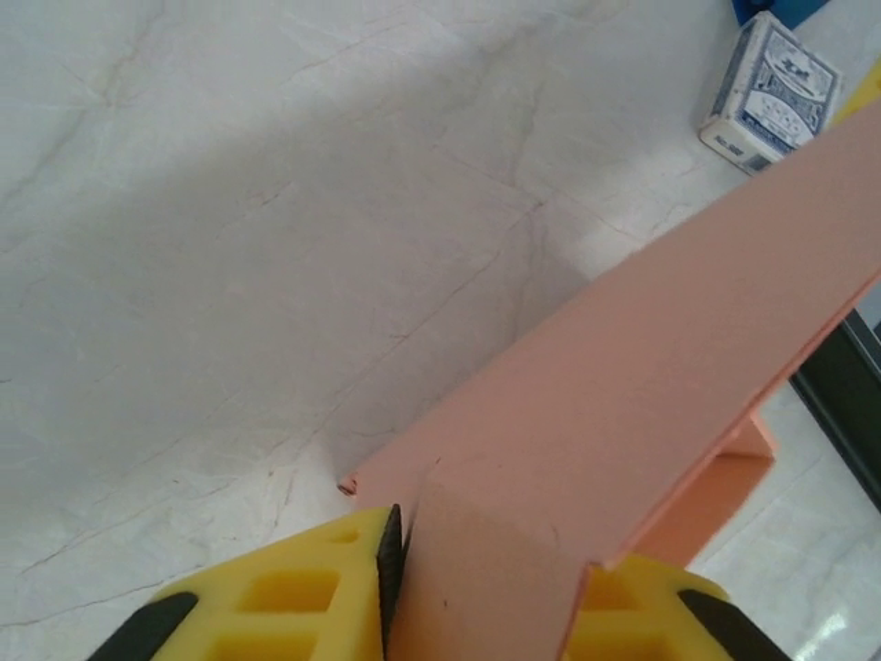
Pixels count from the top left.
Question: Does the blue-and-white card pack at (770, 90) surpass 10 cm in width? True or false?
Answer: false

